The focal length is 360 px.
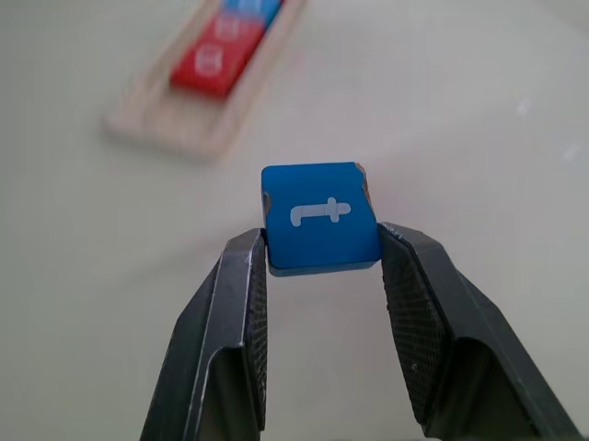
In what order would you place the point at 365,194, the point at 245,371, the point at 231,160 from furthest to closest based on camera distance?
the point at 231,160 → the point at 365,194 → the point at 245,371

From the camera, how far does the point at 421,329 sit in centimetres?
6.8

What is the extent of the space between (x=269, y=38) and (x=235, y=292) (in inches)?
7.10

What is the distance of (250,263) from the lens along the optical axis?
0.08 m

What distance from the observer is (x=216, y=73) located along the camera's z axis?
0.19 metres

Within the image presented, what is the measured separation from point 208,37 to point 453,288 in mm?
195

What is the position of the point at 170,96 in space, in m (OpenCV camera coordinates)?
(-0.061, -0.063, 0.185)

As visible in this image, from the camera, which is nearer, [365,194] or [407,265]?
[407,265]

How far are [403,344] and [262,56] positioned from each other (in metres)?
0.17

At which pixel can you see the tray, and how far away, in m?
(179,115), 0.180 m

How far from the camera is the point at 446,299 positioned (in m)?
0.06

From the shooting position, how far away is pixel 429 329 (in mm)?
64

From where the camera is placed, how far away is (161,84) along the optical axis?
0.19m

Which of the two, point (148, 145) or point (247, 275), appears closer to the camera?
point (247, 275)

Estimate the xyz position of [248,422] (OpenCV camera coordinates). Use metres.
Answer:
(-0.007, 0.037, 0.065)

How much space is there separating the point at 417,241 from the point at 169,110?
146 mm

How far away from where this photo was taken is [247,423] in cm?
6.5

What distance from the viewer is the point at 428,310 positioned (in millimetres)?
64
